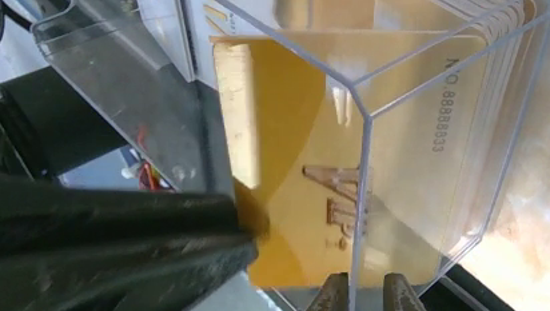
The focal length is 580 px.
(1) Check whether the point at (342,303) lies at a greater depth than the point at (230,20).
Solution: No
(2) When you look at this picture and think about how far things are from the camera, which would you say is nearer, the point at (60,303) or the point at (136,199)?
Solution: The point at (60,303)
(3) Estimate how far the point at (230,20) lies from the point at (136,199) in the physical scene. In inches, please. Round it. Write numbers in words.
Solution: Four inches
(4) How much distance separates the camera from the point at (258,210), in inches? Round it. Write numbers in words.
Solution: Six inches
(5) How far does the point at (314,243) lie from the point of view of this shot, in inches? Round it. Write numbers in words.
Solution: Six inches
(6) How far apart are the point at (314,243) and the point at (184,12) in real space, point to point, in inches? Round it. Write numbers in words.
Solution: Five inches
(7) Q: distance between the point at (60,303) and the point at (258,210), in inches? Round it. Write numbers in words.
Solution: Two inches
